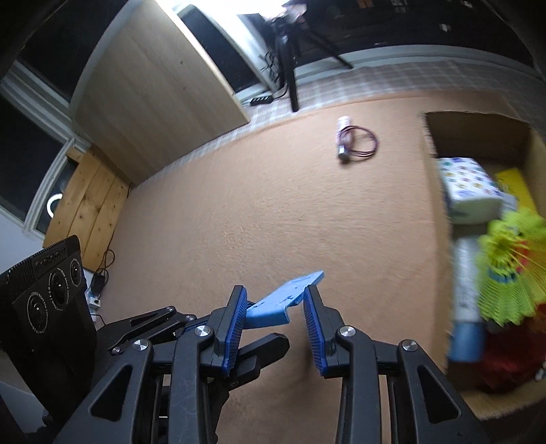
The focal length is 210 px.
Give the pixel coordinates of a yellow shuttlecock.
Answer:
(508,270)

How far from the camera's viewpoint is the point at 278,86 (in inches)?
15.97

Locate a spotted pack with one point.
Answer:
(468, 184)

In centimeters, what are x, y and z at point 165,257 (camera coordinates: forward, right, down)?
(36.7, -20.9, 3.8)

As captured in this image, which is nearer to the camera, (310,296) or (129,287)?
(310,296)

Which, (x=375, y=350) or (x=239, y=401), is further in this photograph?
(x=239, y=401)

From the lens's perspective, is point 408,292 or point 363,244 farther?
point 363,244

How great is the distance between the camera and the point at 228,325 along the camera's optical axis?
0.083 m

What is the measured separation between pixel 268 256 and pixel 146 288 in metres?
0.295

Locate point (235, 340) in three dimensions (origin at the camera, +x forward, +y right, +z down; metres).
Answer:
(0.084, -0.017, 0.045)

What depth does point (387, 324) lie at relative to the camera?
15.5cm

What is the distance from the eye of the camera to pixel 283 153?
309mm

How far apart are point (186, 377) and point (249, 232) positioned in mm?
232

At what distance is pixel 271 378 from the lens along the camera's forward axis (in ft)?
0.609

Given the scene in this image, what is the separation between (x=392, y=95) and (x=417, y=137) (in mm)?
112

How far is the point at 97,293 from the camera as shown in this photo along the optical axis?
1.699 ft

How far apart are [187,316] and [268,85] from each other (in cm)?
51.0

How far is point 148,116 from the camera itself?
0.414m

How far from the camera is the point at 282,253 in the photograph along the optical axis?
24.1 cm

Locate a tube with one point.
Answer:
(468, 307)

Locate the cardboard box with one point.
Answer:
(478,137)
